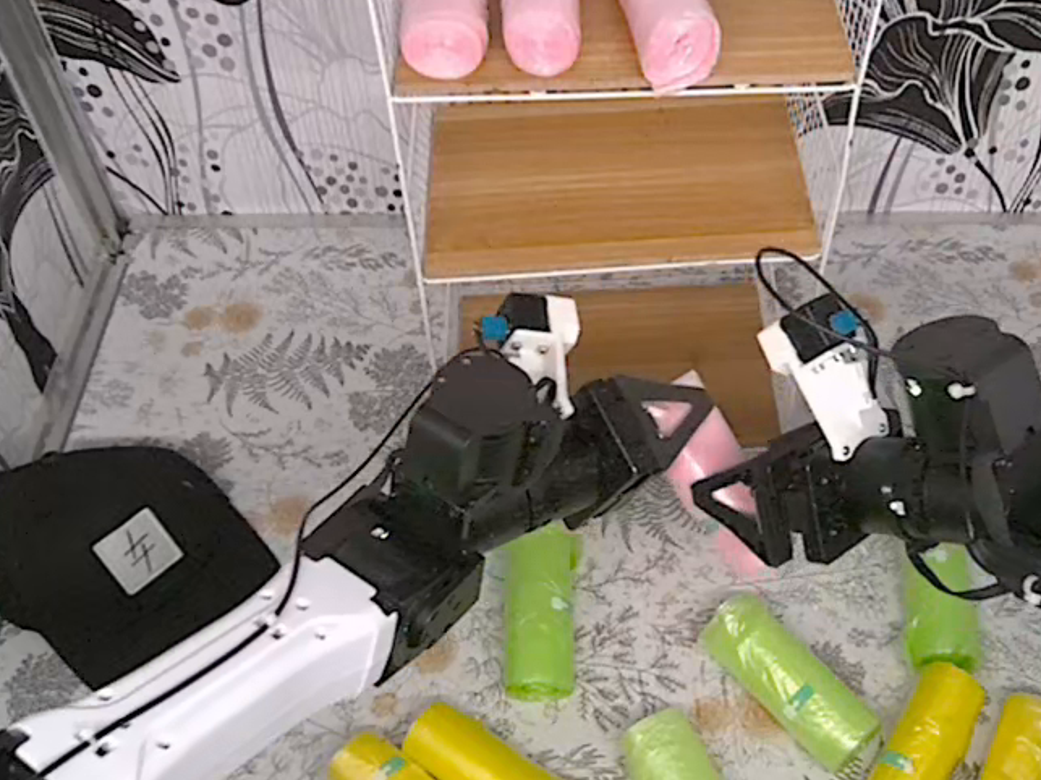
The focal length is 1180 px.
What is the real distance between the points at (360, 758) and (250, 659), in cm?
34.7
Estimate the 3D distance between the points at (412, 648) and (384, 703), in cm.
32.0
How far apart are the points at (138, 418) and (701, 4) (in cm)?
67.3
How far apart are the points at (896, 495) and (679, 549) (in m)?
0.365
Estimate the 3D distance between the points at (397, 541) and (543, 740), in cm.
33.7
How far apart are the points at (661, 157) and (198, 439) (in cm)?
49.5
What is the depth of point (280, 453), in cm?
105.7
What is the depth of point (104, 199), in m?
1.228
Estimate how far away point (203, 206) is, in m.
1.265
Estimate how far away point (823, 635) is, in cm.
94.4
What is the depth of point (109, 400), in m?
1.096
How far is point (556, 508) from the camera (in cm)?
69.8
